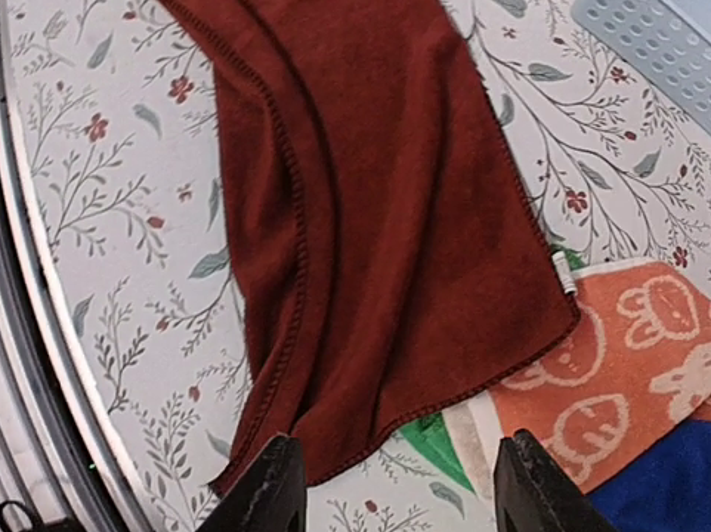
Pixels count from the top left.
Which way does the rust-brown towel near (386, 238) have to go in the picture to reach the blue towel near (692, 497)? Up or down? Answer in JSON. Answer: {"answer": "down"}
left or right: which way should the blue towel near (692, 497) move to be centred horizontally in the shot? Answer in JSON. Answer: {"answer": "left"}
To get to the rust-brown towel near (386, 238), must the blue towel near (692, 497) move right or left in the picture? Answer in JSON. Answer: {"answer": "left"}
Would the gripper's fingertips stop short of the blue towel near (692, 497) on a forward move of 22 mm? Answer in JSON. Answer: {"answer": true}
